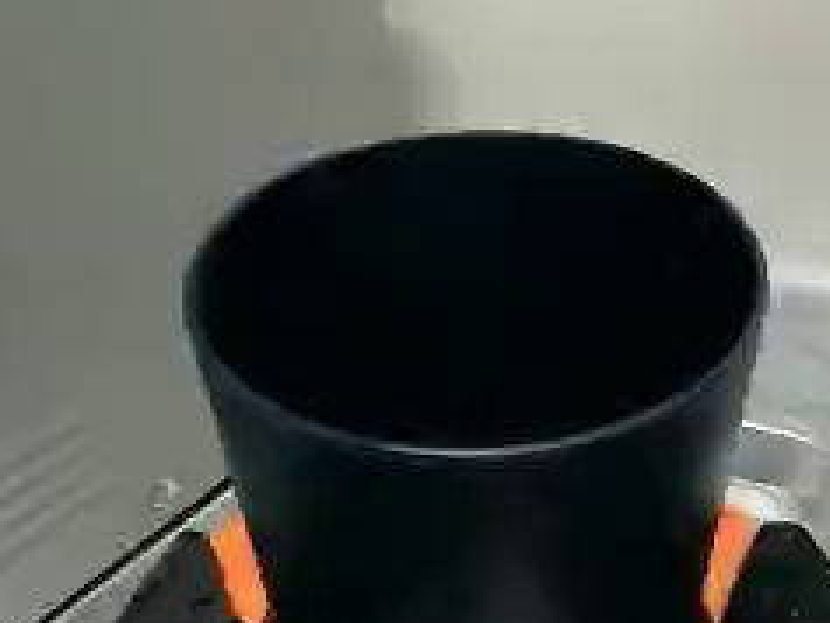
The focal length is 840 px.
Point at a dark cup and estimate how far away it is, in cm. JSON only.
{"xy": [474, 344], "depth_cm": 16.7}
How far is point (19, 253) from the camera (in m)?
0.26
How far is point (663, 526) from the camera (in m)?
0.10
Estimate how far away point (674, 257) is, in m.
0.14
